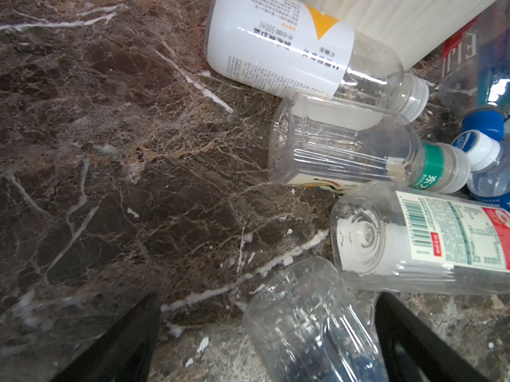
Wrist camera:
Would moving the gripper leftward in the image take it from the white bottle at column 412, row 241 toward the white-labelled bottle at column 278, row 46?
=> yes
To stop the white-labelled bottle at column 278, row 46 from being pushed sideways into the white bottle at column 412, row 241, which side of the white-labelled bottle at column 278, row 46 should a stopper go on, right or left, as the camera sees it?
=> right
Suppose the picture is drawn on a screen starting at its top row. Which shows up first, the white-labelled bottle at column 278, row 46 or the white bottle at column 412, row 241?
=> the white-labelled bottle
